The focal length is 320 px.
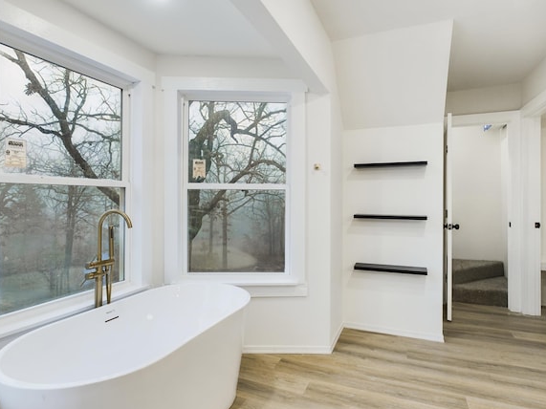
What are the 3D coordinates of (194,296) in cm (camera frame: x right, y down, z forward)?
(-55, 65, 222)

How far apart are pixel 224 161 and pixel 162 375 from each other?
1.69 m

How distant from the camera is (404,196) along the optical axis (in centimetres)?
280

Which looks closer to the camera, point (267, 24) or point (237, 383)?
point (267, 24)

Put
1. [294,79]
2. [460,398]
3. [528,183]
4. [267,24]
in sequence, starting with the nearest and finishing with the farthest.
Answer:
[267,24], [460,398], [294,79], [528,183]

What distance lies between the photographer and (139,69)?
7.62ft

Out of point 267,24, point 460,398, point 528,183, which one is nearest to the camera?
point 267,24

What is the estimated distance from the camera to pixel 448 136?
2.76m

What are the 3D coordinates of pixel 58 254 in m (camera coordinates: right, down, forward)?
(-1.30, 0.31, 1.94)

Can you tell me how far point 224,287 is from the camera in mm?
2186

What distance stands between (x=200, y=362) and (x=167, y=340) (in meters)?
0.71

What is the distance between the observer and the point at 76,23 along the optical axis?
192 centimetres

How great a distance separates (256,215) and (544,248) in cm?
385

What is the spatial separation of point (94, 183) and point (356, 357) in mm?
2248

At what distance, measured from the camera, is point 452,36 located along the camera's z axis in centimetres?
238

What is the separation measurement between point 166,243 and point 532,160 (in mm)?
3554

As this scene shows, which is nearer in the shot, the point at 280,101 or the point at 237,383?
the point at 237,383

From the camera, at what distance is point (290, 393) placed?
1914 mm

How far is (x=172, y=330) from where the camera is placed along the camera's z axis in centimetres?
211

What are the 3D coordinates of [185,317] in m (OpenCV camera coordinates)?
(-0.61, 0.78, 2.17)

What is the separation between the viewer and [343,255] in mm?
2929

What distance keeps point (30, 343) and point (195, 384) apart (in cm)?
76

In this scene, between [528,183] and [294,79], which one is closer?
[294,79]
